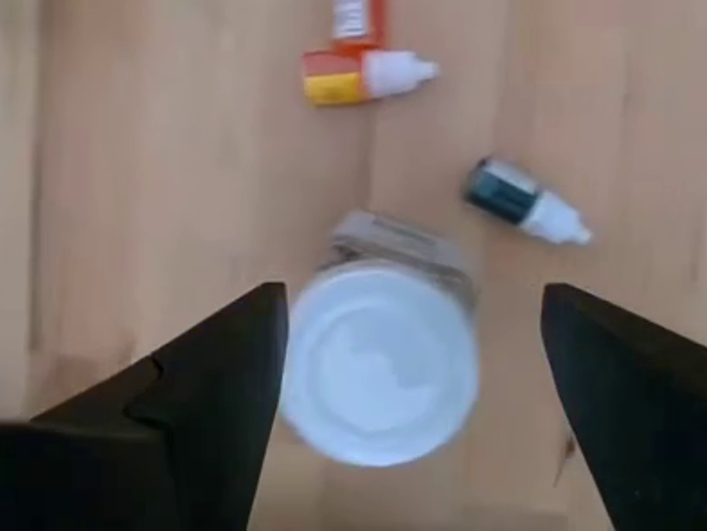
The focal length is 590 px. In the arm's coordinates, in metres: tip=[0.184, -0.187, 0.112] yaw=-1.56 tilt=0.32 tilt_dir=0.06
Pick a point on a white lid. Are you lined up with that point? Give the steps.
White lid: at (380, 360)
Spot straight below the gripper: (413, 296)
Gap right in the picture ≈ -0.007 m
Gap up in the picture ≈ -0.015 m
Picture right, in the arm's axes = (cos(yaw), sin(yaw)) = (cos(-1.56), sin(-1.56)) = (0.011, -1.000)
Picture up, in the arm's axes = (-sin(yaw), cos(yaw)) = (1.000, 0.011)
Move = gap right · picture right + gap up · picture up = -0.007 · (0.011, -1.000) + (-0.015) · (1.000, 0.011) = (-0.015, 0.007) m
Target = tip + move = (0.184, -0.187) + (-0.015, 0.007) = (0.169, -0.180) m
Length of the move = √((-0.015)² + 0.007²) = 0.017 m
Lined up (within 0.02 m)? 0.017 < 0.02, so yes
